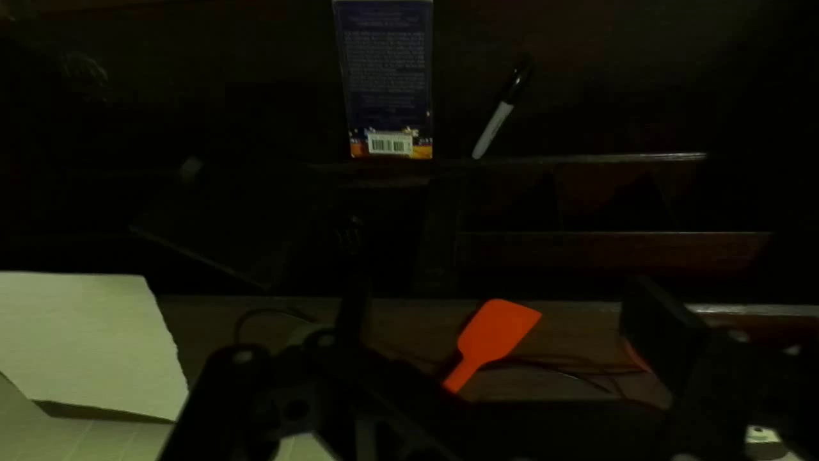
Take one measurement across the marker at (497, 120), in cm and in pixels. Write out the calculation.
Actual span ≈ 13.5 cm
Edge pixels: (477, 159), (529, 60)
Span in the image = sqrt((529 - 477)^2 + (159 - 60)^2) = 112 px
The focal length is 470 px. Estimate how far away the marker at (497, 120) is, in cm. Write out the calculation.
Distance from the camera = focal length * actual span / span in the image = 470 * 13.5 / 112 = 56.7 cm
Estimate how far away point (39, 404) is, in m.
0.692
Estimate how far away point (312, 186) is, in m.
0.638
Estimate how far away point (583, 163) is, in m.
0.611
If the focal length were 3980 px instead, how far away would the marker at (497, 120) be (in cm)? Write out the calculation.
Distance from the camera = focal length * actual span / span in the image = 3980 * 13.5 / 112 = 479.7 cm
